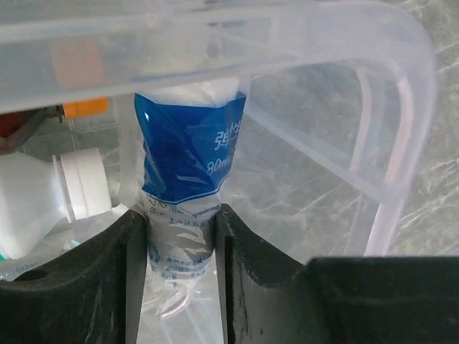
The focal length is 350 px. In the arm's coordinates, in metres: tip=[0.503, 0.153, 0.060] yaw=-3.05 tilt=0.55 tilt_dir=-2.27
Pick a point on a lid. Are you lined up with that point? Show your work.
Lid: pixel (84, 169)
Spot straight below the gripper: (189, 204)
Gap right in the picture ≈ -0.039 m
Gap up in the picture ≈ 0.016 m
Picture right, in the arm's axes = (cos(yaw), sin(yaw)) = (cos(-3.05), sin(-3.05)) = (-0.996, -0.091)
Picture up, in the arm's axes = (-sin(yaw), cos(yaw)) = (0.091, -0.996)
Move = gap right × picture right + gap up × picture up = -0.039 × (-0.996, -0.091) + 0.016 × (0.091, -0.996) = (0.040, -0.012) m
New position = tip + move = (0.503, 0.153) + (0.040, -0.012) = (0.543, 0.141) m
Length of the move = √(0.040² + (-0.012)²) = 0.042 m
Lined up (within 0.02 m)? 0.042 ≥ 0.02, so no
